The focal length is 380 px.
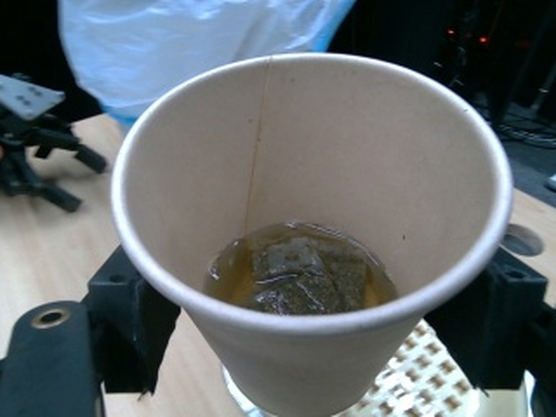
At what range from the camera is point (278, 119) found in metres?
0.096

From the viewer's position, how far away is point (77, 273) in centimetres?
36.8

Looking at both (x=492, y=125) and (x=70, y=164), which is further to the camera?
(x=492, y=125)

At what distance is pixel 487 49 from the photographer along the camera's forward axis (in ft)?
6.338

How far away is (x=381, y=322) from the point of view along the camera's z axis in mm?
47

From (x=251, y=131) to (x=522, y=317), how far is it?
0.069 metres

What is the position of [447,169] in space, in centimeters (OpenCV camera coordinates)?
(3.4, -0.8, 7.8)

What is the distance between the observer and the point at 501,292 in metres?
0.068

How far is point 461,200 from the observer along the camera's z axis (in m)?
0.073

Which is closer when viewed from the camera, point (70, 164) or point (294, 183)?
point (294, 183)

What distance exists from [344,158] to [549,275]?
0.388 m

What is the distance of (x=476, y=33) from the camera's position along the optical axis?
6.285 ft

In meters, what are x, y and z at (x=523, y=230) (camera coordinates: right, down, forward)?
(0.274, 0.024, 0.430)

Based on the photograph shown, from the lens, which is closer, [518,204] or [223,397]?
[223,397]

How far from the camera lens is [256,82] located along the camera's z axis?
0.089 metres

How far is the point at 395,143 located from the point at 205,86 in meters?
0.045

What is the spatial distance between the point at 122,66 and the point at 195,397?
0.865 feet
